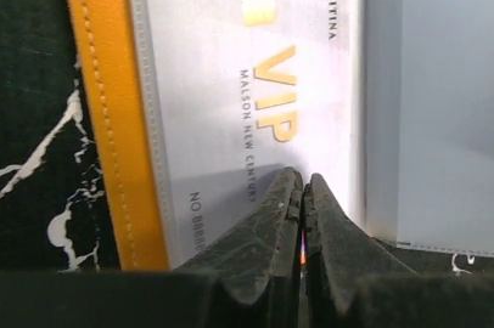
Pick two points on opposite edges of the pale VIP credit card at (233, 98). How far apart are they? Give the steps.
Physical size ≈ 5.9 cm
Endpoints: (145, 108), (358, 86)
Size in the image = √((358 - 145)² + (108 - 86)²) = 214 px
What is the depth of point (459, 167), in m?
0.151
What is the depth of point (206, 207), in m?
0.139
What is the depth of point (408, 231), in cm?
16.5
